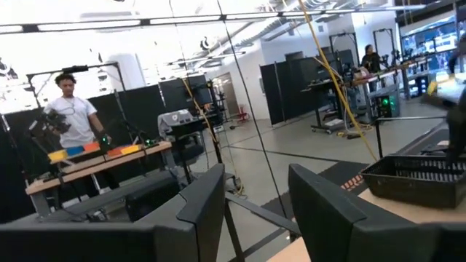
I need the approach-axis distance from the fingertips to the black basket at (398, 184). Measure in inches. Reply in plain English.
10.4 in ahead.

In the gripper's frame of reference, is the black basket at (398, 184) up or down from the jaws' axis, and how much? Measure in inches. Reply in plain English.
6.8 in down in the tool frame.

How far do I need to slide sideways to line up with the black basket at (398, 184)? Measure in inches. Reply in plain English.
From here, 11.0 in right.

